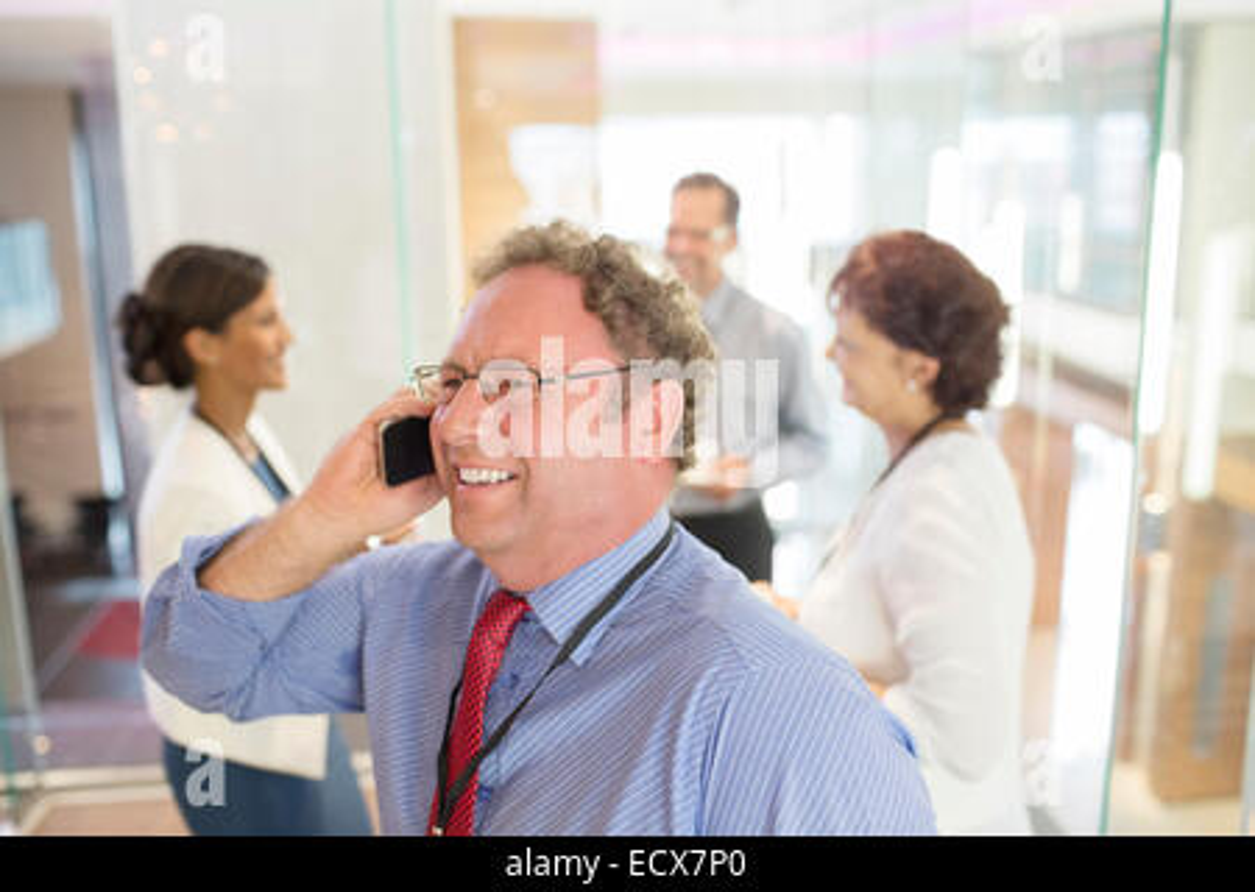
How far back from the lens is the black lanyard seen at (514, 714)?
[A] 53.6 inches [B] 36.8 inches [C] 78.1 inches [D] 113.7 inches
A
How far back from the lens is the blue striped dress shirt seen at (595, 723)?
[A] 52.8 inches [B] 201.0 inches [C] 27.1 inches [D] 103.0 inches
A
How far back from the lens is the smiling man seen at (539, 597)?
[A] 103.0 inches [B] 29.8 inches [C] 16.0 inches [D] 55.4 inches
D
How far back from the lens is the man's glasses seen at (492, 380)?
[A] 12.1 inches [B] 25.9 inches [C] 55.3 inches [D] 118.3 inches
C
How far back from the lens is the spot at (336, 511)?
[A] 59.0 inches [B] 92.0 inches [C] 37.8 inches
A
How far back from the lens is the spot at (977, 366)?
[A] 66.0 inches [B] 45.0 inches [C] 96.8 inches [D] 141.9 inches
A
